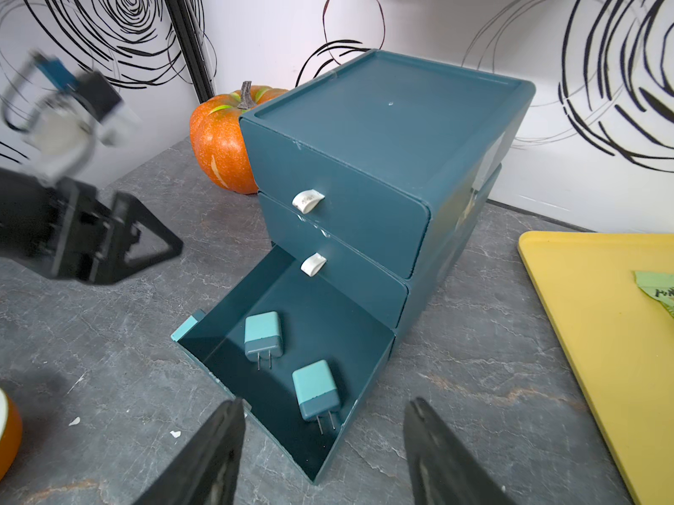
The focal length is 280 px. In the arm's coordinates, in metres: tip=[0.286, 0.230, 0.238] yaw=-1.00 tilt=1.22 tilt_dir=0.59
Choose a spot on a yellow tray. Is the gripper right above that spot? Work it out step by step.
Yellow tray: pixel (658, 384)
Where the gripper would land: (342, 493)
Offset right in the image ≈ 0.341 m
Offset up in the image ≈ 0.084 m
Image right, in the arm's axes = (cos(yaw), sin(yaw)) = (cos(-1.00), sin(-1.00)) = (0.540, -0.841)
Image up, in the arm's axes = (-sin(yaw), cos(yaw)) = (0.841, 0.540)
Move = offset right * image right + offset up * image up = 0.341 * (0.540, -0.841) + 0.084 * (0.841, 0.540) = (0.255, -0.241) m
Goal = tip + move = (0.286, 0.230) + (0.255, -0.241) = (0.541, -0.011) m
Distance to move = sqrt(0.255^2 + (-0.241)^2) = 0.351 m
Lined up (within 0.02 m)? 0.351 >= 0.02, so no
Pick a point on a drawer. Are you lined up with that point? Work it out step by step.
Drawer: pixel (363, 281)
Where the gripper would land: (342, 493)
Offset right in the image ≈ 0.029 m
Offset up in the image ≈ 0.134 m
Image right, in the arm's axes = (cos(yaw), sin(yaw)) = (cos(-1.00), sin(-1.00)) = (0.540, -0.841)
Image up, in the arm's axes = (-sin(yaw), cos(yaw)) = (0.841, 0.540)
Move = offset right * image right + offset up * image up = 0.029 * (0.540, -0.841) + 0.134 * (0.841, 0.540) = (0.128, 0.048) m
Goal = tip + move = (0.286, 0.230) + (0.128, 0.048) = (0.414, 0.278) m
Distance to move = sqrt(0.128^2 + 0.048^2) = 0.137 m
Lined up (within 0.02 m)? 0.137 >= 0.02, so no
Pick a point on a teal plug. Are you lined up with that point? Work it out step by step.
Teal plug: pixel (262, 325)
Where the gripper would land: (342, 493)
Offset right in the image ≈ -0.087 m
Offset up in the image ≈ 0.144 m
Image right, in the arm's axes = (cos(yaw), sin(yaw)) = (cos(-1.00), sin(-1.00)) = (0.540, -0.841)
Image up, in the arm's axes = (-sin(yaw), cos(yaw)) = (0.841, 0.540)
Move = offset right * image right + offset up * image up = -0.087 * (0.540, -0.841) + 0.144 * (0.841, 0.540) = (0.074, 0.151) m
Goal = tip + move = (0.286, 0.230) + (0.074, 0.151) = (0.360, 0.381) m
Distance to move = sqrt(0.074^2 + 0.151^2) = 0.168 m
Lined up (within 0.02 m)? 0.168 >= 0.02, so no
